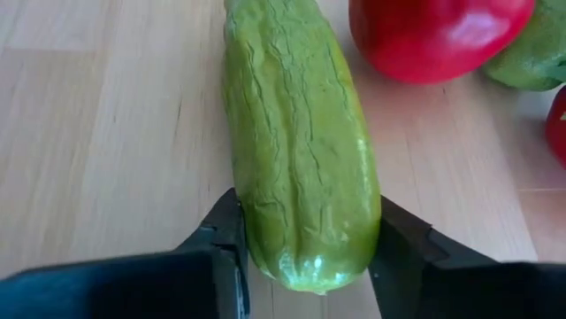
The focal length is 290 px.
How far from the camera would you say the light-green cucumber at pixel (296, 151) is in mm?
Roughly 86 mm.
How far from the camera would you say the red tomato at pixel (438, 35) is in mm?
Roughly 102 mm.
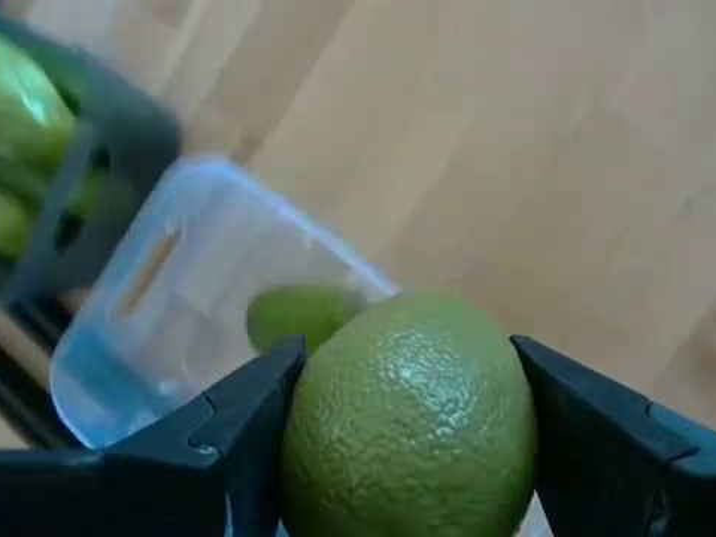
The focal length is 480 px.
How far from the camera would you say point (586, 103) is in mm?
Roughly 238 mm.
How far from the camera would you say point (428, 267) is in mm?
Roughly 255 mm.
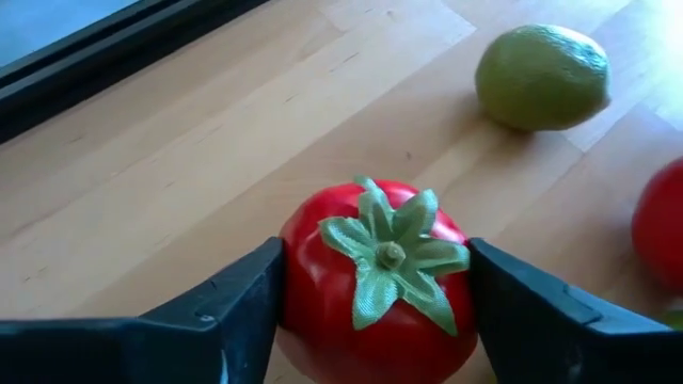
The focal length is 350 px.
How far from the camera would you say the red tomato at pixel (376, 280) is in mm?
Roughly 86 mm.
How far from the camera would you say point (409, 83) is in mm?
Roughly 184 mm.
